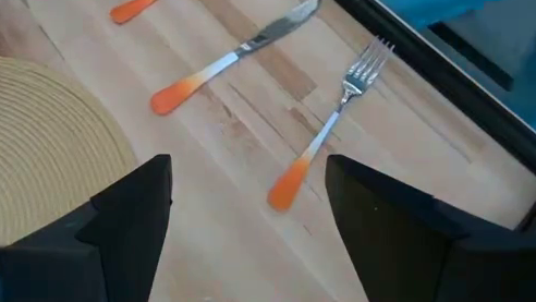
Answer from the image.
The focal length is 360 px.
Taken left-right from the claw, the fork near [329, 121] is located 9 centimetres right.
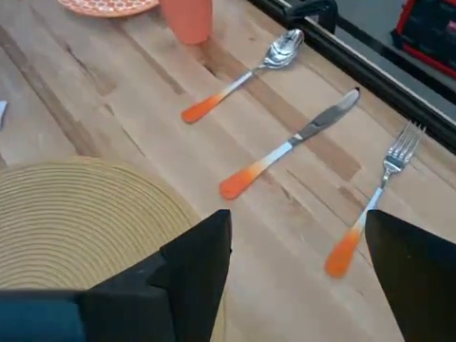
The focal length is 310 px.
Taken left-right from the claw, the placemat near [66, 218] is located 23 centimetres left.
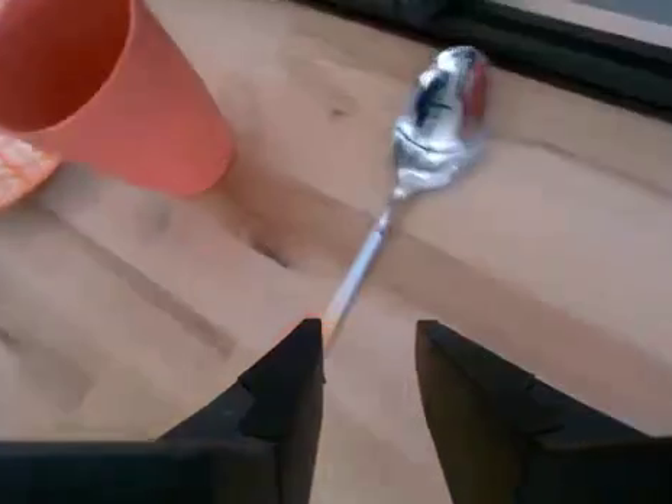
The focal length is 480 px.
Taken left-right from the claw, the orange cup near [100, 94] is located 9 centimetres left.
